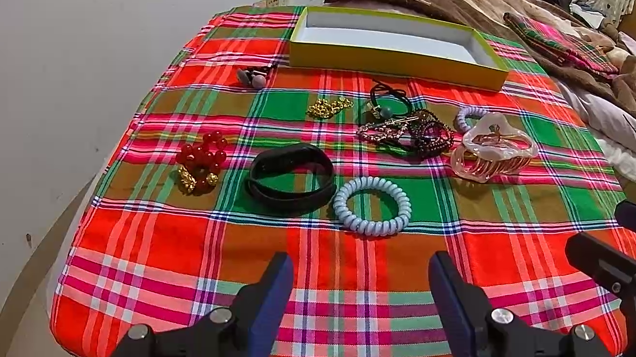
how wide would u say the black wristband located at column 279, row 161 is
~66 mm
please estimate depth for the black wristband located at column 279, row 161
~221 mm
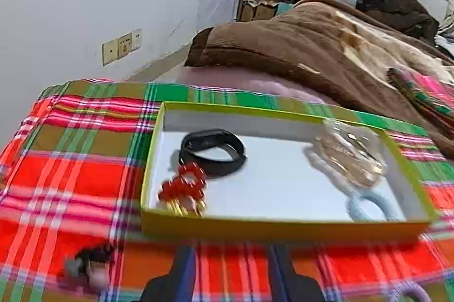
please estimate depth for the plaid cloth located at column 61, row 189
~236 mm
